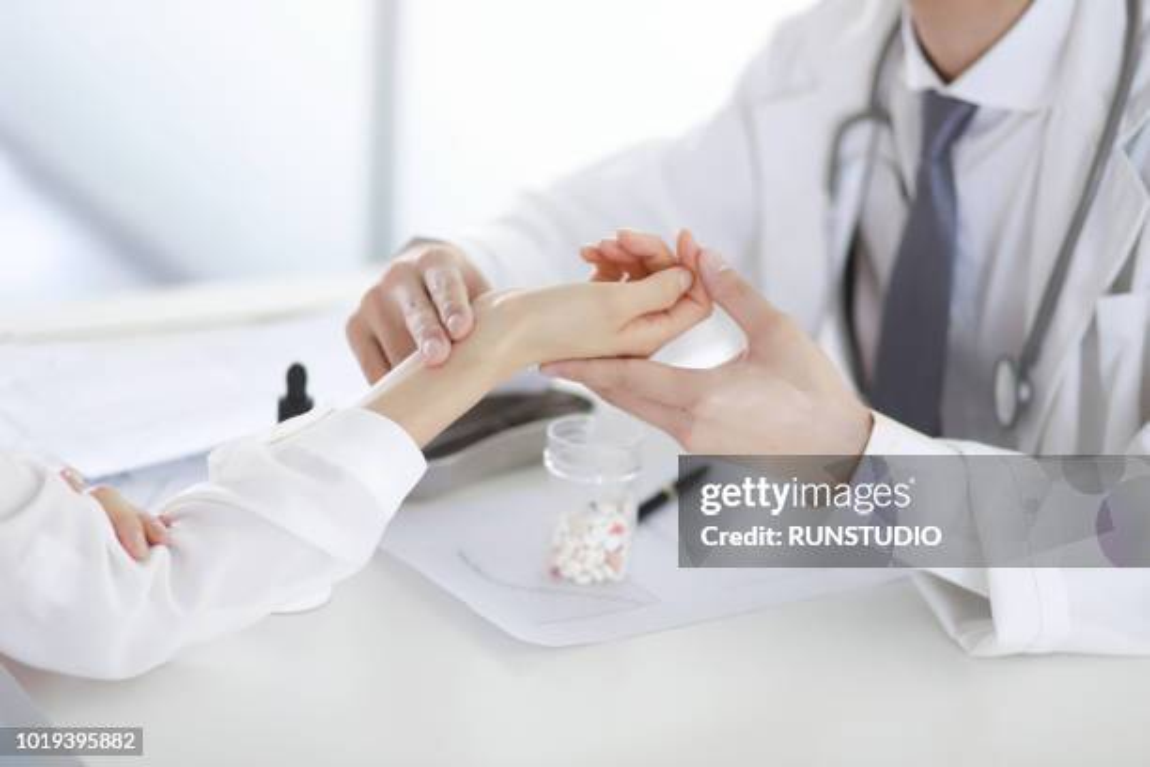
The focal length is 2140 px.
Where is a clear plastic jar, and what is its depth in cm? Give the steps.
Position in the image: (592, 499)
Edge pixels: (592, 416), (592, 583)
Span in the image = 583 - 416 = 167 px
Actual span ≈ 8.7 cm
Depth = focal length * actual span / span in the image = 2140 * 8.7 / 167 = 111.5 cm
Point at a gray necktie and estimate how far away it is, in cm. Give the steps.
Position in the image: (923, 279)
Edge pixels: (904, 422), (946, 98)
Span in the image = sqrt((946 - 904)^2 + (422 - 98)^2) = 327 px
Actual span ≈ 19.3 cm
Depth = focal length * actual span / span in the image = 2140 * 19.3 / 327 = 126.3 cm
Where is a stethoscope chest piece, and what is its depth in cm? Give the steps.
Position in the image: (1010, 391)
Edge pixels: (1010, 358), (1010, 427)
Span in the image = 427 - 358 = 69 px
Actual span ≈ 4.0 cm
Depth = focal length * actual span / span in the image = 2140 * 4.0 / 69 = 124.1 cm
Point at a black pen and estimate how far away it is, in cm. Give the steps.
Position in the image: (671, 491)
Edge pixels: (639, 514), (709, 467)
Span in the image = sqrt((709 - 639)^2 + (514 - 467)^2) = 84 px
Actual span ≈ 4.7 cm
Depth = focal length * actual span / span in the image = 2140 * 4.7 / 84 = 119.7 cm
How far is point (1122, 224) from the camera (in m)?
1.18
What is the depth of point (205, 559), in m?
0.97
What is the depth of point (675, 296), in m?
1.11
